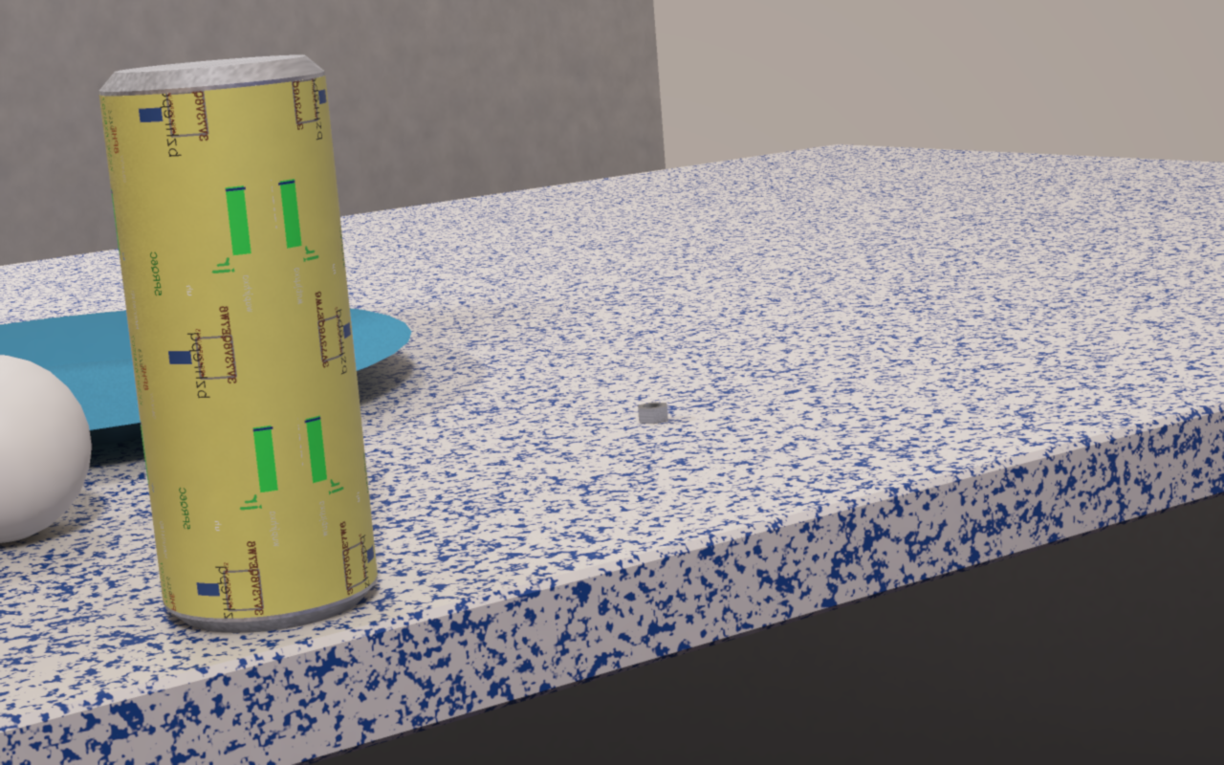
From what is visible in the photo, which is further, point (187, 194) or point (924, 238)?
point (924, 238)

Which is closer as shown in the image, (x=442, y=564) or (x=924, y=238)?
(x=442, y=564)

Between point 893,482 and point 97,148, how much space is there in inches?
156.56

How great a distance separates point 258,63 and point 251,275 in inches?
1.91

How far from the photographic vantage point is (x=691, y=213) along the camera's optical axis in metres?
1.240

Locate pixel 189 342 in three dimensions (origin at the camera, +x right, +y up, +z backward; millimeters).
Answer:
(-98, 9, -485)

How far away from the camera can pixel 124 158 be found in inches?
19.04

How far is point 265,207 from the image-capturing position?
48.2 centimetres

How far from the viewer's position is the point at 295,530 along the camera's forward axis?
49.6 centimetres

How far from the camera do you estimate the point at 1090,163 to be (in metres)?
1.330

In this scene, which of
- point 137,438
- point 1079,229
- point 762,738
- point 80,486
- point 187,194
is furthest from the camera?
point 762,738

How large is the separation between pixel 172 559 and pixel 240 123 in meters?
0.107

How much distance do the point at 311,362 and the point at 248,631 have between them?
0.219ft

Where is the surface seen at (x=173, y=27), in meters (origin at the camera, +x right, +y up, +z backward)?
(-0.942, 0.764, -4.513)

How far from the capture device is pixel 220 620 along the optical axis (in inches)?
19.65

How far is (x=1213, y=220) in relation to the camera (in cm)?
104.6

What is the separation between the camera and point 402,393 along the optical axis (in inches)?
30.53
